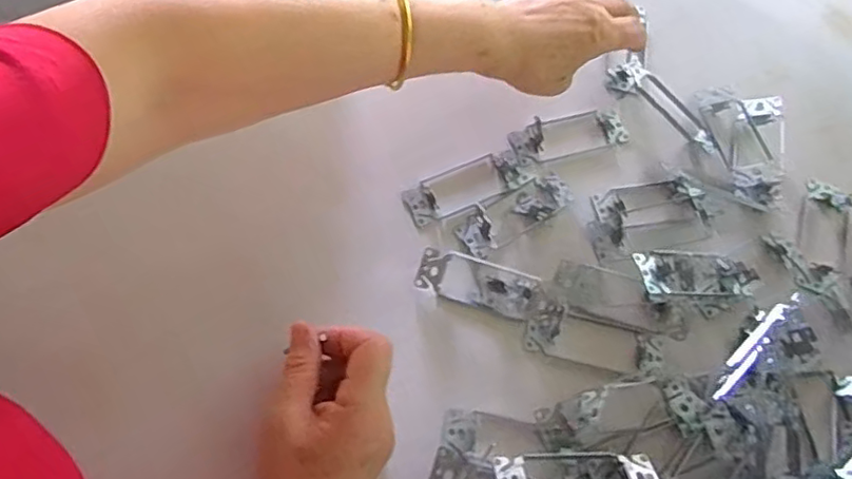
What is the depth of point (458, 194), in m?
0.51
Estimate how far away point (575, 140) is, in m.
0.54
